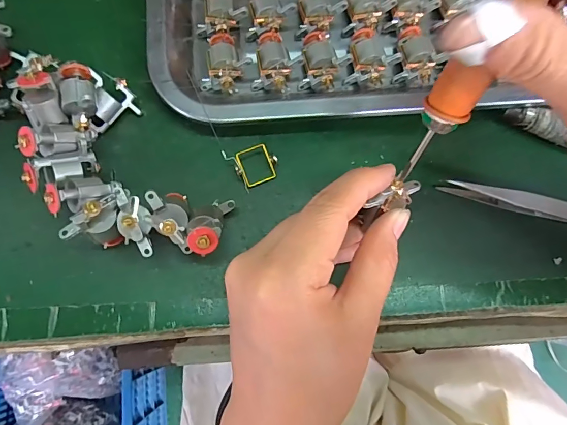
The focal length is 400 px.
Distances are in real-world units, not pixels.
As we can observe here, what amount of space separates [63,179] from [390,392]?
0.35m

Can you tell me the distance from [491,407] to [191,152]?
0.34 m

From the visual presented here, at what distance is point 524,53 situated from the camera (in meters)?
0.12

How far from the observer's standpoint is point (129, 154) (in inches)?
8.93

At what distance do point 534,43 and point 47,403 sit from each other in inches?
37.95

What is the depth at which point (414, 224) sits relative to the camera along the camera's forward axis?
0.717 ft

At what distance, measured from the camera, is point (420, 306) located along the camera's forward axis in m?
0.21

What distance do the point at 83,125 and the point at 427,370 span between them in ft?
1.18

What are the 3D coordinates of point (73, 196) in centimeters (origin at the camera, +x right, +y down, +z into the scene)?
(-9.8, -0.7, 18.7)

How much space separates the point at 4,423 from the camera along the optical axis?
82.6 centimetres

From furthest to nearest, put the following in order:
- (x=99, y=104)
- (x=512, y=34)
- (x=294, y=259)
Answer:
(x=99, y=104) > (x=294, y=259) > (x=512, y=34)

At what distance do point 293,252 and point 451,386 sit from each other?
0.30 metres

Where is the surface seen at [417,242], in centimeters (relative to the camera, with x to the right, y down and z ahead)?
(7.3, 1.6, 21.6)

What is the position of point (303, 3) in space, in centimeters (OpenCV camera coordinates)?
(1.2, -12.7, 24.2)

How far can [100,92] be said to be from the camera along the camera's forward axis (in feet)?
0.71

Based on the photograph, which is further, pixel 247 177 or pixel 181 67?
pixel 181 67

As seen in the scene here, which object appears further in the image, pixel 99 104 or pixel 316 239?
pixel 99 104

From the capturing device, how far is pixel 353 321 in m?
0.16

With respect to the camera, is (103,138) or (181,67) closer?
(103,138)

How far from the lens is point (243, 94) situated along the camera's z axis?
9.50 inches

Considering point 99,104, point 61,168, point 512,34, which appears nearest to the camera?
point 512,34

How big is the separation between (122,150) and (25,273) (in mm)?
81

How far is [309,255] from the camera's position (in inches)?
5.77
